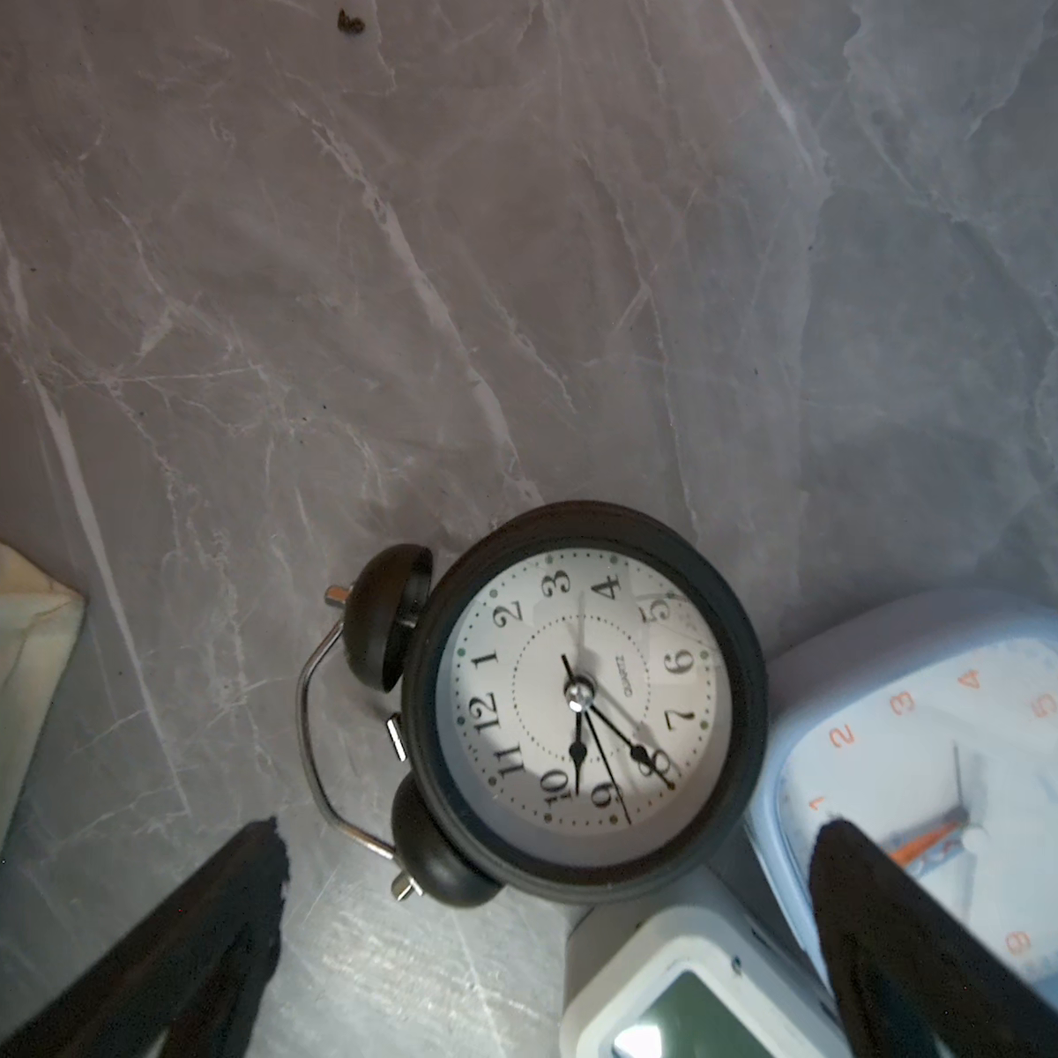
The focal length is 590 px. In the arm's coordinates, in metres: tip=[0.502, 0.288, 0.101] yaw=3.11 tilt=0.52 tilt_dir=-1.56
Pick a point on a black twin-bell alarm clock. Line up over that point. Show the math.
Black twin-bell alarm clock: pixel (584, 697)
Where the gripper would land: (556, 758)
Error right in the image ≈ 0.007 m
Error up in the image ≈ 0.014 m
Image right, in the arm's axes = (cos(yaw), sin(yaw)) = (cos(3.11), sin(3.11)) = (-1.000, 0.032)
Image up, in the arm's axes = (-sin(yaw), cos(yaw)) = (-0.032, -1.000)
Move = error right · image right + error up · image up = 0.007 · (-1.000, 0.032) + 0.014 · (-0.032, -1.000) = (-0.007, -0.014) m
Target = tip + move = (0.502, 0.288) + (-0.007, -0.014) = (0.495, 0.274) m
Distance to move = √((-0.007)² + (-0.014)²) = 0.016 m
Lined up before the move (within 0.02 m)? 0.016 < 0.02, so yes
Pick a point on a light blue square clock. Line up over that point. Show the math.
Light blue square clock: pixel (1002, 805)
Where the gripper would land: (556, 758)
Error right in the image ≈ 0.106 m
Error up in the image ≈ -0.010 m
Image right, in the arm's axes = (cos(yaw), sin(yaw)) = (cos(3.11), sin(3.11)) = (-1.000, 0.032)
Image up, in the arm's axes = (-sin(yaw), cos(yaw)) = (-0.032, -1.000)
Move = error right · image right + error up · image up = 0.106 · (-1.000, 0.032) + (-0.010) · (-0.032, -1.000) = (-0.106, 0.013) m
Target = tip + move = (0.502, 0.288) + (-0.106, 0.013) = (0.396, 0.301) m
Distance to move = √((-0.106)² + 0.013²) = 0.107 m
Lined up before the move (within 0.02 m)? 0.107 ≥ 0.02, so no
